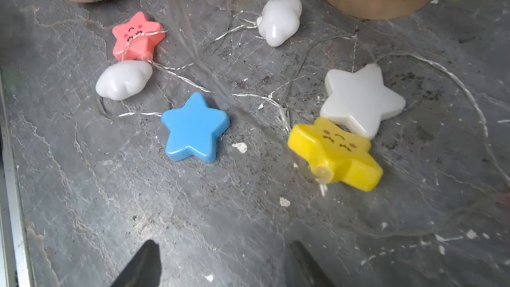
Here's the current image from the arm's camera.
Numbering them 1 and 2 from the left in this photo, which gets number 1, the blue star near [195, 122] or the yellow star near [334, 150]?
The blue star.
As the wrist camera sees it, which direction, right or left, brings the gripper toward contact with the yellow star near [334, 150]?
Right.
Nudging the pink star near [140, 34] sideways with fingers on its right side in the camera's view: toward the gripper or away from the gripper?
Away from the gripper.
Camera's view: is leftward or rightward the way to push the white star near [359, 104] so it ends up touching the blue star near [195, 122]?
Leftward.
